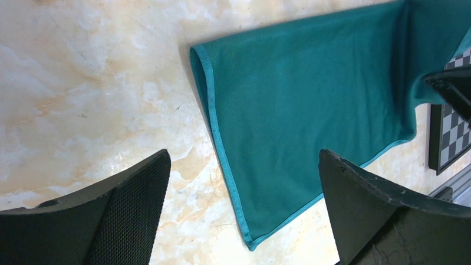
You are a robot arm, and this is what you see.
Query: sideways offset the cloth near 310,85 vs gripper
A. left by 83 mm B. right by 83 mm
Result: B
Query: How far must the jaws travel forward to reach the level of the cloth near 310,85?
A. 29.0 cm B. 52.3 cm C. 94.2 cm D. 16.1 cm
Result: D
